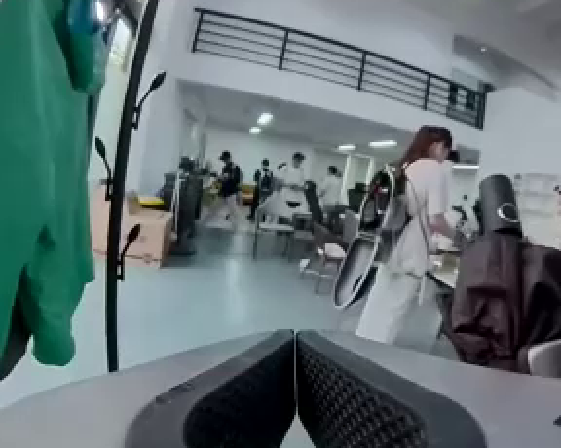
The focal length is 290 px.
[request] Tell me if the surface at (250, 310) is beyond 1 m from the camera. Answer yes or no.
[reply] Yes
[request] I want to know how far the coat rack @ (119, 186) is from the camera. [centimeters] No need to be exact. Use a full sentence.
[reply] The distance from the camera to the coat rack @ (119, 186) is 49 cm.
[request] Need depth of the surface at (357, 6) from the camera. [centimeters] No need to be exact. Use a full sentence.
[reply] The surface at (357, 6) is at a depth of 433 cm.
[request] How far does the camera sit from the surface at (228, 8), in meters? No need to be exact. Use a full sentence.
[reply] In camera coordinates, the surface at (228, 8) has a depth of 4.14 m.
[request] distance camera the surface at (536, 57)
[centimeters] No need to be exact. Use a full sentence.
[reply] In this image, the depth of the surface at (536, 57) is roughly 437 cm.
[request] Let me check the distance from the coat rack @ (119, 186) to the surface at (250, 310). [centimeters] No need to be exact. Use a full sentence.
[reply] Going straight from the coat rack @ (119, 186) to the surface at (250, 310) covers 201 cm.
